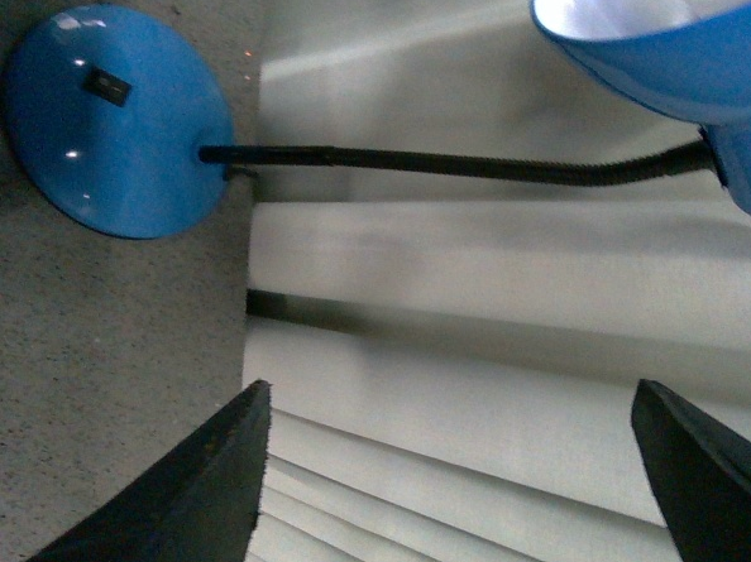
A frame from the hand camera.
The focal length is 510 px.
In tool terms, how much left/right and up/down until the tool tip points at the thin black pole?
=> Just 100 millimetres right and 17 millimetres up.
